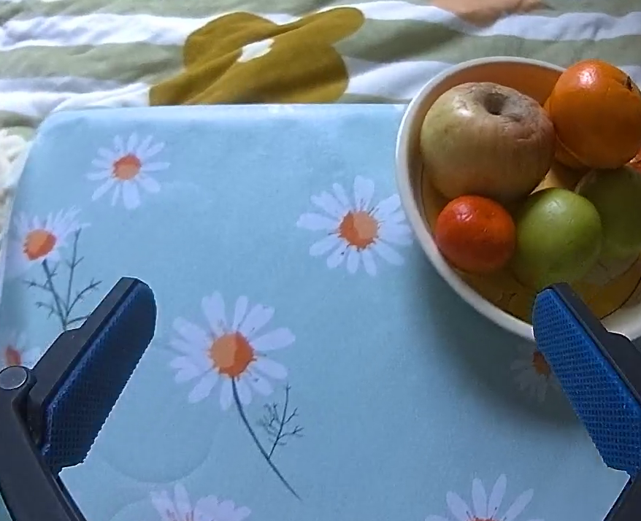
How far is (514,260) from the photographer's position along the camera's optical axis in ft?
0.679

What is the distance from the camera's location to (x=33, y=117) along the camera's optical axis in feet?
1.655

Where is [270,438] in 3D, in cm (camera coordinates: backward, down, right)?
(-20.1, 8.5, -2.4)

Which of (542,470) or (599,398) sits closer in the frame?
(599,398)

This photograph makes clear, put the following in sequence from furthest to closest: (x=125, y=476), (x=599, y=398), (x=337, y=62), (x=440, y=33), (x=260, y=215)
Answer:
(x=440, y=33)
(x=337, y=62)
(x=260, y=215)
(x=125, y=476)
(x=599, y=398)

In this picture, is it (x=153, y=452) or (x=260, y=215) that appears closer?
(x=153, y=452)

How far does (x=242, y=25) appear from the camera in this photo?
22.27 inches

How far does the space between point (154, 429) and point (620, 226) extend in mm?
255

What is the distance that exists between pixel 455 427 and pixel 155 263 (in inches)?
6.87

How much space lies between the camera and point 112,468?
0.188 meters

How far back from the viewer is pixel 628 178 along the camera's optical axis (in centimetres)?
20.0

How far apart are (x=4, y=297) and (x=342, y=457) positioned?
7.39 inches

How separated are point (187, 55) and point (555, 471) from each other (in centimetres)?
61.3

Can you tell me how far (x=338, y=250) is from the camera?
0.794ft

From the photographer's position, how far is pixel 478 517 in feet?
0.609

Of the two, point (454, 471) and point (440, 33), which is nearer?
point (454, 471)

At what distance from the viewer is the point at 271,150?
26.6 cm

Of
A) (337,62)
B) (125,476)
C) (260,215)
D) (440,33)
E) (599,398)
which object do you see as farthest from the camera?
(440,33)

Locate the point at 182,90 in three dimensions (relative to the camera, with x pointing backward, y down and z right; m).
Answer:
(-0.522, -0.207, -0.178)

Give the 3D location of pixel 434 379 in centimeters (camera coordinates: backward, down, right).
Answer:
(-21.5, 6.2, 5.5)

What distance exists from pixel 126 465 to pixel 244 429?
2.48 inches

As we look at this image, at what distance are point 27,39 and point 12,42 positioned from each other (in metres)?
0.035

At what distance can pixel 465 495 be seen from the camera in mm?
191
